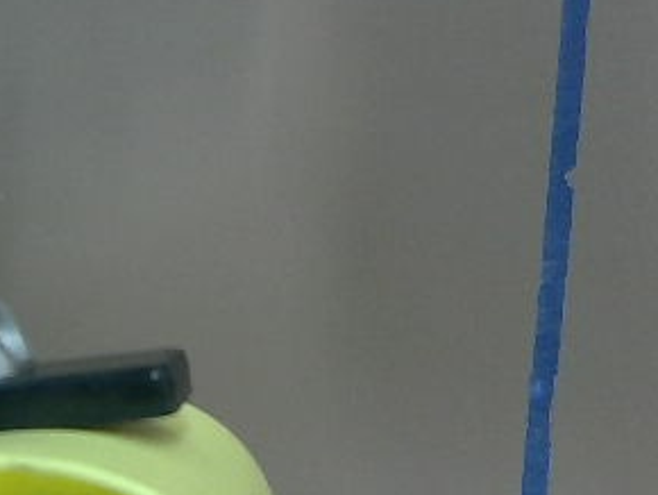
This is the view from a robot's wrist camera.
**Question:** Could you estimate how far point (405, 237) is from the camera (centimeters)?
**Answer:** 43.7

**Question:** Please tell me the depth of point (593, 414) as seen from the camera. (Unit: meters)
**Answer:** 0.420

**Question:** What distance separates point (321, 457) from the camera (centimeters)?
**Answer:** 45.4

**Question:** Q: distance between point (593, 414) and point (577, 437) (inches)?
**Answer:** 0.4

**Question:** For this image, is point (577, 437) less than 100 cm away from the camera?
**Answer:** Yes.

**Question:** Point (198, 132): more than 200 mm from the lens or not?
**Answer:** Yes.

